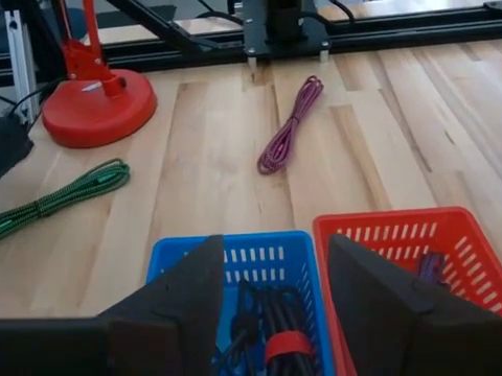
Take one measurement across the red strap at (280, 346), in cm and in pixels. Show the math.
Real size ~ 2.6 cm
Edge pixels: (265, 349), (308, 341)
Size in the image = sqrt((308 - 265)**2 + (349 - 341)**2) = 44 px
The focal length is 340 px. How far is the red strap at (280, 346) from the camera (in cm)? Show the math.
Distance from the camera = focal length * real size / size in the image = 340 * 2.6 / 44 = 20.1 cm
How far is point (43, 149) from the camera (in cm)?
42.2
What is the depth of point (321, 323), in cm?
19.9
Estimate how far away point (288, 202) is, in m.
0.33
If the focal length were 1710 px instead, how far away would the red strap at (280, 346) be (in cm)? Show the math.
Distance from the camera = focal length * real size / size in the image = 1710 * 2.6 / 44 = 101.0 cm
